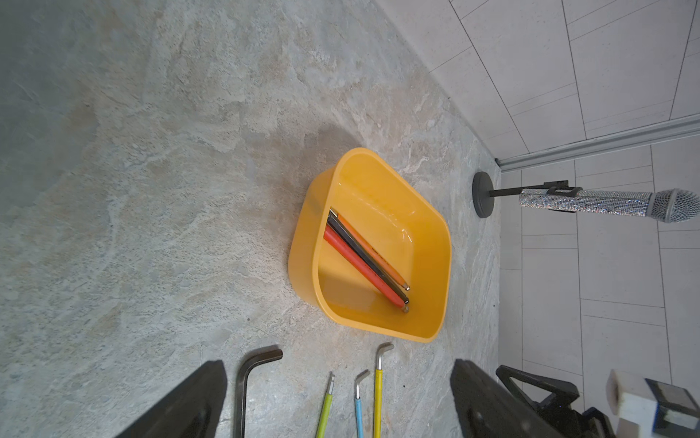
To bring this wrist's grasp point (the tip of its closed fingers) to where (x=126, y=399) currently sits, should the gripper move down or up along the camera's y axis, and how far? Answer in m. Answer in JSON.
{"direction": "down", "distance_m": 0.056}

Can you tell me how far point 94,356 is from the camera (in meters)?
0.155

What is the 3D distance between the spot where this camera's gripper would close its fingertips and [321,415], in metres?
0.224

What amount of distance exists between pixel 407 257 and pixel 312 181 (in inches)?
8.13

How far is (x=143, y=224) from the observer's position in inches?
6.86

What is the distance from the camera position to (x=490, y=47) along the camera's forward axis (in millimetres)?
438

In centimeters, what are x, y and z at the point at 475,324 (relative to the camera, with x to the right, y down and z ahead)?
(32.2, 21.0, 57.8)

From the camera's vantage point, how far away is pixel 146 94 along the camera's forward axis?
179mm

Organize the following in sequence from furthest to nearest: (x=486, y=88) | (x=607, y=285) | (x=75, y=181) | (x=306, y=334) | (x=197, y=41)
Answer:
(x=607, y=285)
(x=486, y=88)
(x=306, y=334)
(x=197, y=41)
(x=75, y=181)

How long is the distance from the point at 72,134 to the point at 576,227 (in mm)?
928

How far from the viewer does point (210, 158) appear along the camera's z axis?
0.676ft

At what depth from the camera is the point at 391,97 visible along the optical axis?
38.7 centimetres

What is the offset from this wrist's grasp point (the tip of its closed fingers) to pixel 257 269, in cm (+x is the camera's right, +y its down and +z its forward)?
(-7.7, -1.6, 13.4)

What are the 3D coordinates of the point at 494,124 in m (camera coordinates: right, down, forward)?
(0.391, -0.250, 0.617)

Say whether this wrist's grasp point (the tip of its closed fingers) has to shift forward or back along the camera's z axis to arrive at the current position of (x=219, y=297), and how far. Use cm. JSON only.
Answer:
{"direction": "forward", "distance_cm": 11.1}

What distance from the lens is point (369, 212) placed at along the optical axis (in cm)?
33.4

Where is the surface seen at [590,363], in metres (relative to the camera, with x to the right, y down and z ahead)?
(0.595, 0.294, 0.576)

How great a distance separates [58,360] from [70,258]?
0.057 m

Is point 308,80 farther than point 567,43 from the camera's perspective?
No

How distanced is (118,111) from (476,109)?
0.659 meters

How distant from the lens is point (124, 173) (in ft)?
0.554

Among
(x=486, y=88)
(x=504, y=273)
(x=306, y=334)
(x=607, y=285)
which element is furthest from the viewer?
(x=504, y=273)

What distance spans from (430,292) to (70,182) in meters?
0.384

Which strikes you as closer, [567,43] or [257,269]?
[257,269]

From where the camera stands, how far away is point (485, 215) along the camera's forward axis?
0.618 m

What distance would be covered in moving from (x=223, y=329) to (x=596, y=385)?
82.3 centimetres

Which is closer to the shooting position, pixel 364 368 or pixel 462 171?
pixel 364 368
